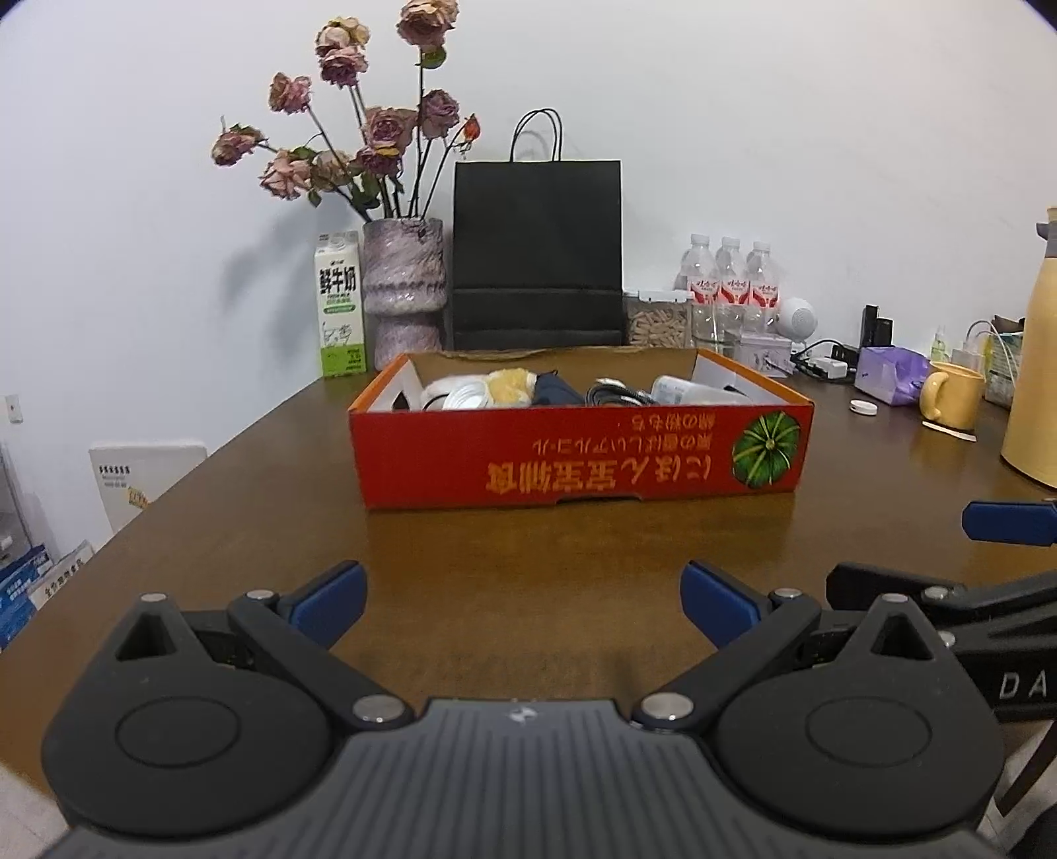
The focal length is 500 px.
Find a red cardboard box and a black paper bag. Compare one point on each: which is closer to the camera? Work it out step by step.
Red cardboard box: pixel (581, 456), depth ≈ 31.8 cm
Black paper bag: pixel (536, 255), depth ≈ 69.8 cm
Compare the depths: 31.8 < 69.8
Closer to the camera: red cardboard box
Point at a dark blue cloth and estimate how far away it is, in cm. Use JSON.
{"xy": [558, 390], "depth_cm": 39.5}
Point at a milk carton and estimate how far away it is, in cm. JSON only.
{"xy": [341, 304], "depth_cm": 72.6}
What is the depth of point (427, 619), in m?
0.228
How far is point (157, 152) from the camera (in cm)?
68.3
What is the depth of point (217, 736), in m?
0.045
